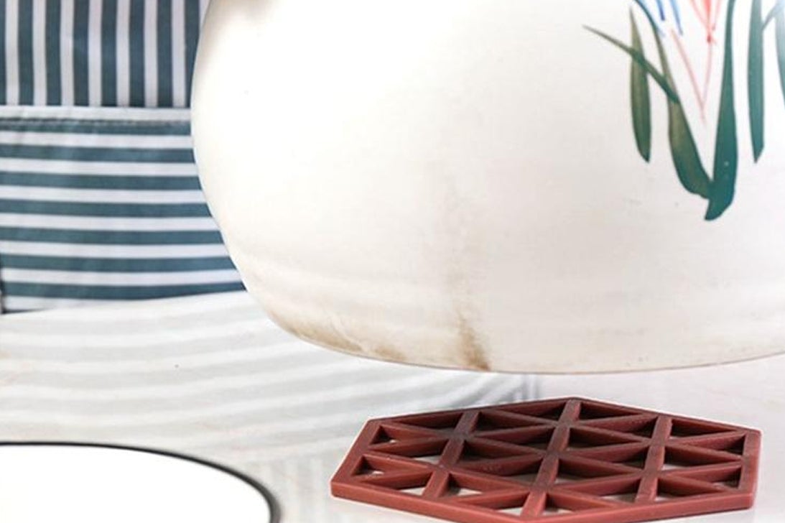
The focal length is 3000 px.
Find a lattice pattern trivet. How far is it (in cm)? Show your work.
Pixel: (551, 467)
Edges: (338, 470), (755, 467)
Apparent span = sqrt((755 - 338)**2 + (470 - 467)**2) = 417 px
Actual span ~ 15.8 cm
Depth = focal length * actual span / apparent span = 3000 * 15.8 / 417 = 113.7 cm
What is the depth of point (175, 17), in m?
1.510
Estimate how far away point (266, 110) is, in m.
1.072
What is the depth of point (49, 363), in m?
1.298
